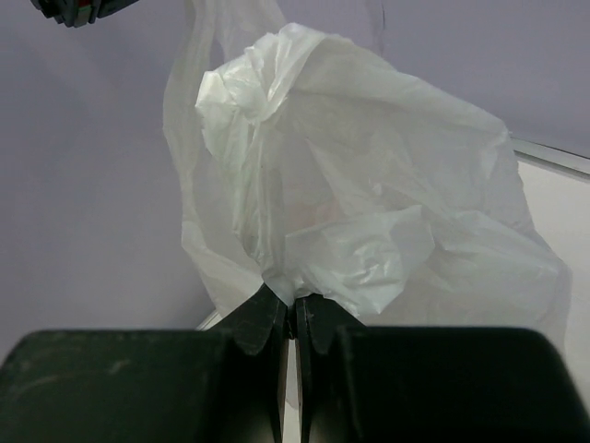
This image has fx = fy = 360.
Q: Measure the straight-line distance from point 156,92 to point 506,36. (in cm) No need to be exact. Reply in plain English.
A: ~42 centimeters
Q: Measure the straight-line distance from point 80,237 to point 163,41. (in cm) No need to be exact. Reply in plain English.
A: ~26 centimeters
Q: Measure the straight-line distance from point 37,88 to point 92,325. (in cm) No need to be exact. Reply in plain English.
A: ~33 centimeters
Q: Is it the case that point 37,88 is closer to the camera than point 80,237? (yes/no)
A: yes
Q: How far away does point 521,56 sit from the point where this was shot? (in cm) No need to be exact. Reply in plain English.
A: The depth is 43 centimeters.
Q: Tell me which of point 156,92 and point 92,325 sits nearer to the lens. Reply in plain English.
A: Point 156,92 is closer.
